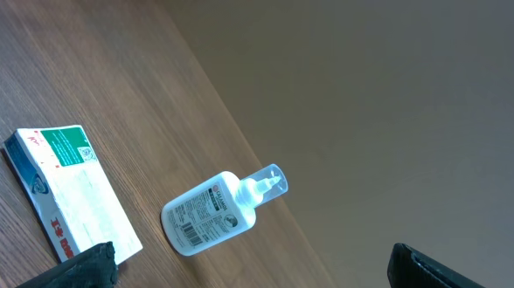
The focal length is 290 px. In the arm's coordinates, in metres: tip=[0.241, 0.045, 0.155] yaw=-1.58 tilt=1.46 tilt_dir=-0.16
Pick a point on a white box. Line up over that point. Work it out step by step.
White box: pixel (50, 153)
Where the gripper would land: below the image
Gap right in the image ≈ -0.055 m
Gap up in the image ≈ 0.112 m
Image right, in the arm's axes = (cos(yaw), sin(yaw)) = (cos(-1.58), sin(-1.58)) = (-0.009, -1.000)
Image up, in the arm's axes = (-sin(yaw), cos(yaw)) = (1.000, -0.009)
Move = gap right · image right + gap up · image up = -0.055 · (-0.009, -1.000) + 0.112 · (1.000, -0.009) = (0.112, 0.054) m
Target = tip + move = (0.241, 0.045) + (0.112, 0.054) = (0.353, 0.099) m
Distance to move = √(0.112² + 0.054²) = 0.124 m
Lined up before the move (within 0.02 m)? 0.124 ≥ 0.02, so no
